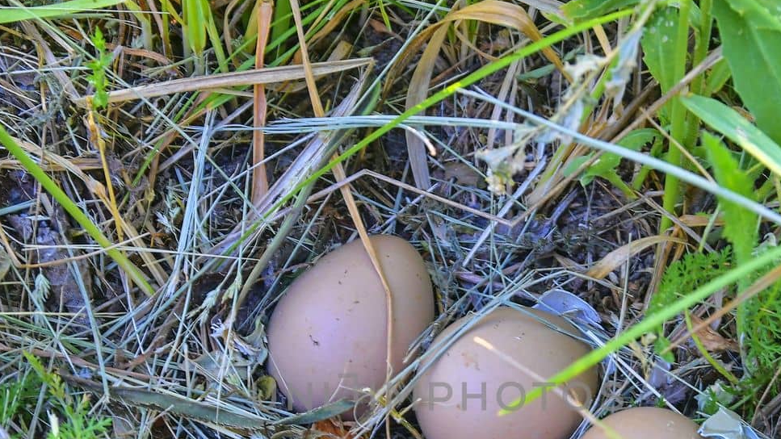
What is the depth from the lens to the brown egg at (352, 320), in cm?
47.6
